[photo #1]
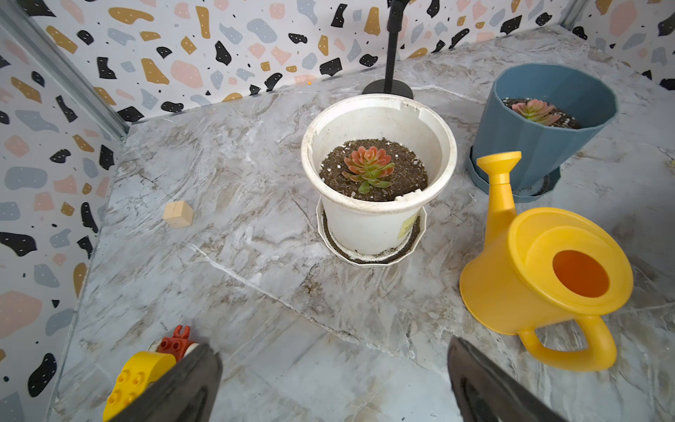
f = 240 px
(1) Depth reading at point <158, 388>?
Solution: 6.6 cm
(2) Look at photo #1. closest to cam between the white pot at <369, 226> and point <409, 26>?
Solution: The white pot at <369, 226>
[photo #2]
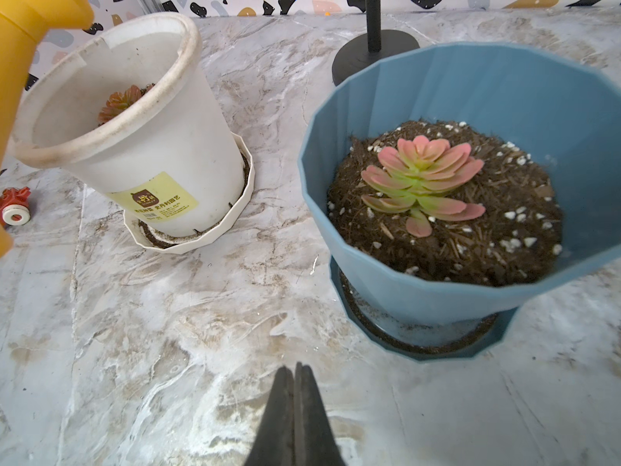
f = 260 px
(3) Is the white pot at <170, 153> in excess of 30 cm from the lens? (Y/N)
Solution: N
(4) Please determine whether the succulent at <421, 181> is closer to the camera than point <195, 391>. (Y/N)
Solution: Y
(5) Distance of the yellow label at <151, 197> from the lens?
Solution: 20.2 cm
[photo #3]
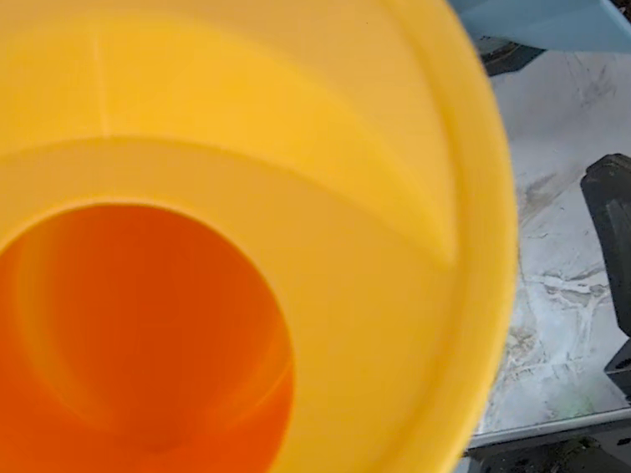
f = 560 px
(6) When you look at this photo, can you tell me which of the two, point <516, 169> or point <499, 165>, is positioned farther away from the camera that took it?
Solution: Point <516, 169>
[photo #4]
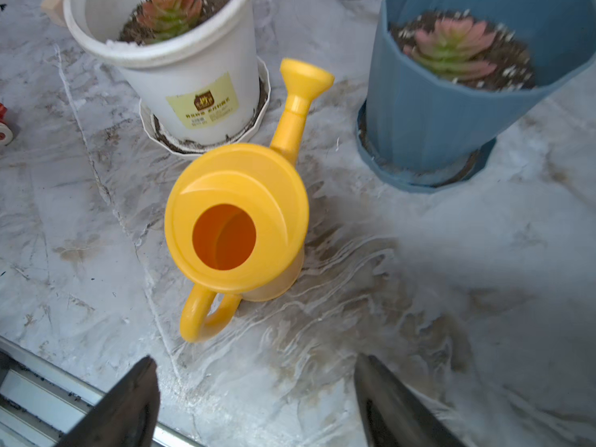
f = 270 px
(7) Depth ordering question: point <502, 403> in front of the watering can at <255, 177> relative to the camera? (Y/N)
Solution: N
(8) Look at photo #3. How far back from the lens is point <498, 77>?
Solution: 44.5 cm
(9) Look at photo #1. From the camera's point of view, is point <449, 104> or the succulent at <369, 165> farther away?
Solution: Point <449, 104>
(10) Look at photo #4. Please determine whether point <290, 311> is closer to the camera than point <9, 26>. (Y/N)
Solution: Y
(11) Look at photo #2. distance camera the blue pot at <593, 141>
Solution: 12.5 cm
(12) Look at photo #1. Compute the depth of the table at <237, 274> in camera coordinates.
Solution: 34.6 cm
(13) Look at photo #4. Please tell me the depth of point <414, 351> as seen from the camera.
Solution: 25.8 cm
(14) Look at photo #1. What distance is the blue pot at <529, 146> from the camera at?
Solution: 29.5 cm
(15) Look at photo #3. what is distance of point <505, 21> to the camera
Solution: 34.2 cm
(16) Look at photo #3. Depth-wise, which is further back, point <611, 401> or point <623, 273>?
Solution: Point <611, 401>
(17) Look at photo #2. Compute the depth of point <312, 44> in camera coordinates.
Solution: 41.3 cm
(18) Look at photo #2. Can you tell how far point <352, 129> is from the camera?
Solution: 17.7 cm
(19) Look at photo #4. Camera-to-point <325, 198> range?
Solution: 29.8 cm
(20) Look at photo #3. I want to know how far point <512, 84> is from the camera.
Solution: 45.3 cm
